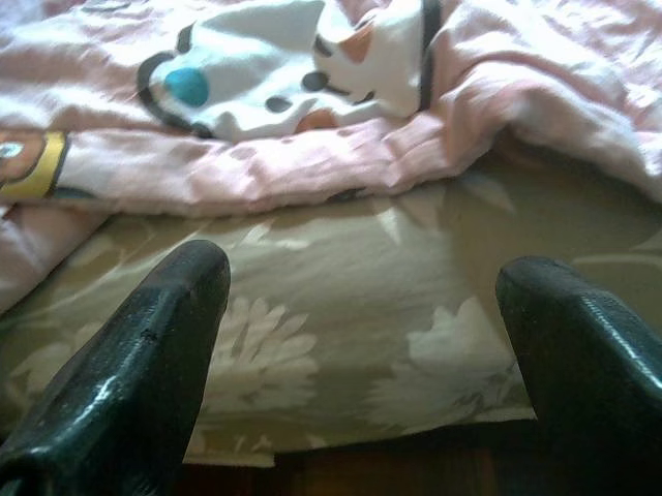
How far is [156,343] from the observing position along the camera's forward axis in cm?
6.1

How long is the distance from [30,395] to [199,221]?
152 millimetres

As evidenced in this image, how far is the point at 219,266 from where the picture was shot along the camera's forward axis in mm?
95

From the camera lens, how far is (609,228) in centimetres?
21.0

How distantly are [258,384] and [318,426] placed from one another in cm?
8.3

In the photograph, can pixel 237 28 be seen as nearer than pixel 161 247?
No

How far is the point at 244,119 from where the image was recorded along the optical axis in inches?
10.26

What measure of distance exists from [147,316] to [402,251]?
0.175 m

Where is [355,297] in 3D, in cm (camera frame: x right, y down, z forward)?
(1.2, 2.6, 22.7)

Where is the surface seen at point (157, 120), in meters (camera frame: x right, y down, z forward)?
(-0.105, -0.077, 0.248)

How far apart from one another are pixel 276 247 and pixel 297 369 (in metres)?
0.069

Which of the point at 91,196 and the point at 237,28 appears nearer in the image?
the point at 91,196

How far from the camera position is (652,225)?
20.6 cm

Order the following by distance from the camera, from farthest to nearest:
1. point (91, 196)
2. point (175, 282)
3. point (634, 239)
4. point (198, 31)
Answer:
1. point (198, 31)
2. point (91, 196)
3. point (634, 239)
4. point (175, 282)

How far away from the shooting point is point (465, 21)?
0.706 feet

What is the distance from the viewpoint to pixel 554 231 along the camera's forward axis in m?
0.215

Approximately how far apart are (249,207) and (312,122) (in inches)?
2.68

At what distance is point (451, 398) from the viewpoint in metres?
0.254

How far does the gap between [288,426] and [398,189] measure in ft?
0.639

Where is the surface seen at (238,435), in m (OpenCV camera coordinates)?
(-0.077, 0.152, 0.336)

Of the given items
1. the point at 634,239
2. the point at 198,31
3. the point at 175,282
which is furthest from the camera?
the point at 198,31

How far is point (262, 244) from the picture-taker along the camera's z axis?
9.36 inches

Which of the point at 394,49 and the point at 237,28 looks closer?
the point at 394,49
